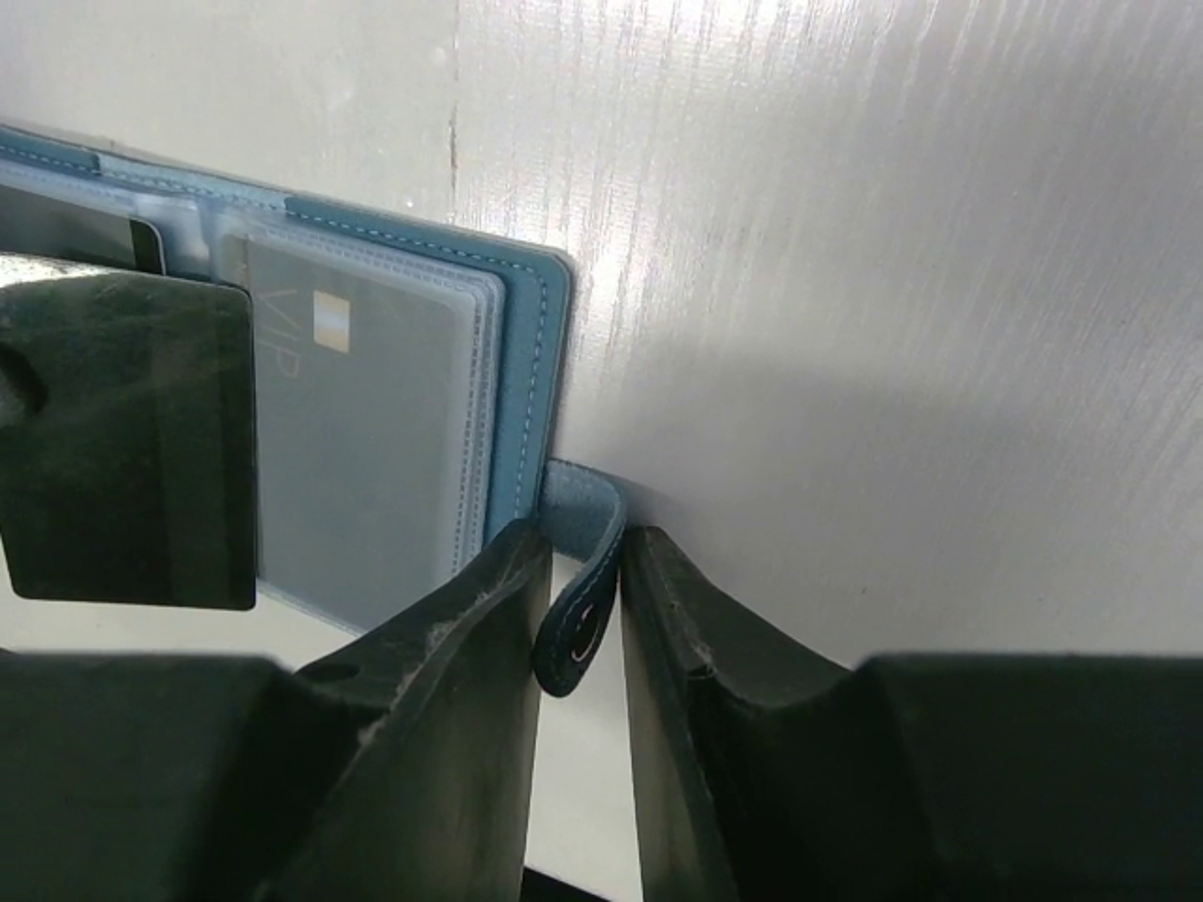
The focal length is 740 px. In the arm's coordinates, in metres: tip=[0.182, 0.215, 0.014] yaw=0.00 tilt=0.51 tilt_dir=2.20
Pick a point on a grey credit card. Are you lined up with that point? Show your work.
Grey credit card: at (369, 356)
Spot straight below the gripper: (584, 537)
Gap right in the image ≈ -0.042 m
Gap up in the image ≈ 0.035 m
Image right, in the arm's axes = (cos(yaw), sin(yaw)) = (cos(0.00), sin(0.00)) = (1.000, 0.000)
Image up, in the arm's axes = (-sin(yaw), cos(yaw)) = (0.000, 1.000)
Move = gap right × image right + gap up × image up = -0.042 × (1.000, 0.000) + 0.035 × (0.000, 1.000) = (-0.042, 0.035) m
Goal = tip + move = (0.182, 0.215) + (-0.042, 0.035) = (0.140, 0.250) m
Distance to move = √((-0.042)² + 0.035²) = 0.055 m
Lined up (within 0.02 m)? 0.055 ≥ 0.02, so no
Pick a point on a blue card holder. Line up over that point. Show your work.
Blue card holder: at (574, 502)
Spot straight below the gripper: (584, 537)
Gap right in the image ≈ -0.002 m
Gap up in the image ≈ 0.008 m
Image right, in the arm's axes = (cos(yaw), sin(yaw)) = (cos(0.00), sin(0.00)) = (1.000, 0.000)
Image up, in the arm's axes = (-sin(yaw), cos(yaw)) = (0.000, 1.000)
Move = gap right × image right + gap up × image up = -0.002 × (1.000, 0.000) + 0.008 × (0.000, 1.000) = (-0.002, 0.008) m
Goal = tip + move = (0.182, 0.215) + (-0.002, 0.008) = (0.180, 0.223) m
Distance to move = √((-0.002)² + 0.008²) = 0.008 m
Lined up already (within 0.02 m)? 0.008 < 0.02, so yes
